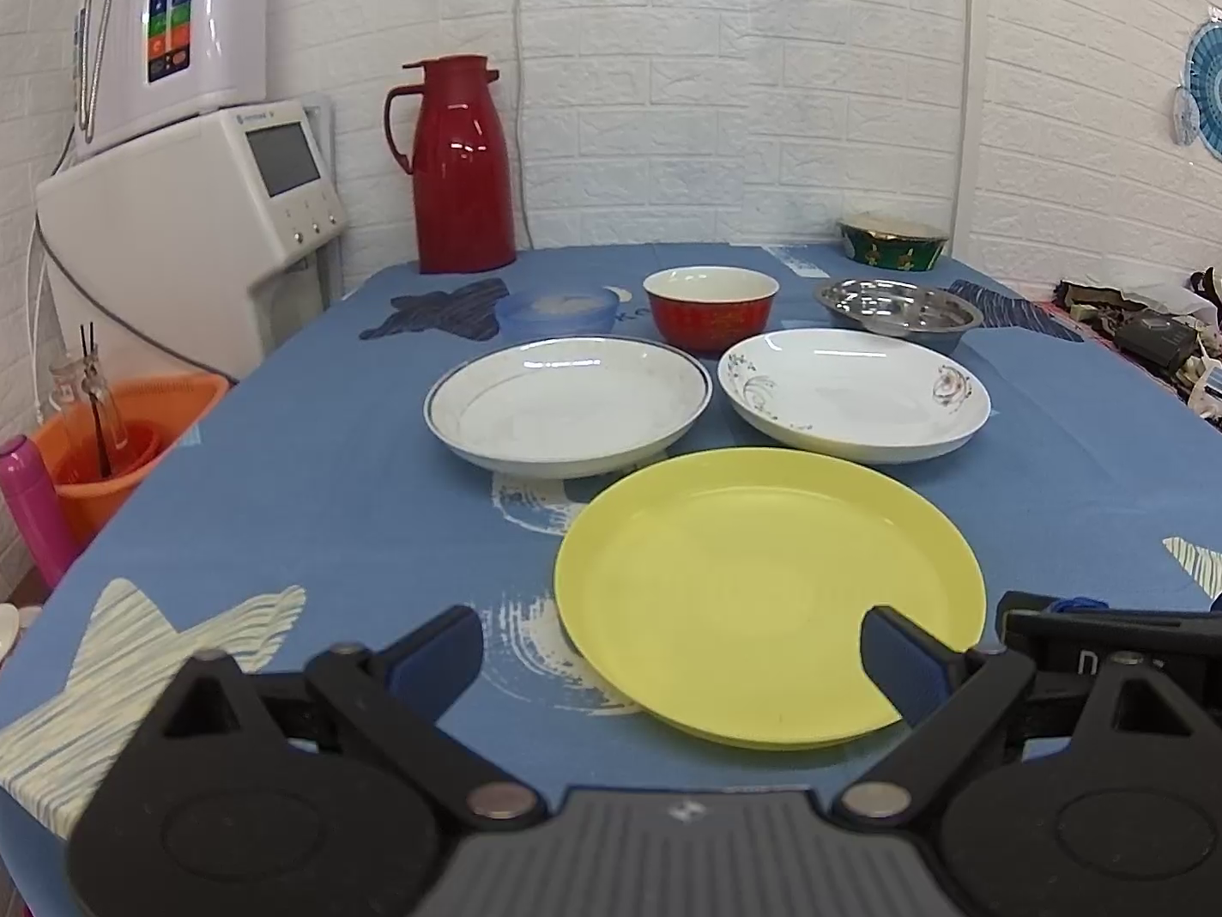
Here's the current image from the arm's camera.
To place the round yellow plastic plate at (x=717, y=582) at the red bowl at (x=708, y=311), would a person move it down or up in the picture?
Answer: Up.
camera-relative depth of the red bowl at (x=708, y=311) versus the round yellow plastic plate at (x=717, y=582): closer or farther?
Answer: Farther.
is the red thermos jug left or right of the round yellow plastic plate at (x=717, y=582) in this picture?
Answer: Left.
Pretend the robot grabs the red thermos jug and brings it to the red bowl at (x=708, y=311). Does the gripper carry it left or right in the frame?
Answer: Right.
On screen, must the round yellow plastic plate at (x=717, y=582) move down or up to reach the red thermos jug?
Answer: Up.
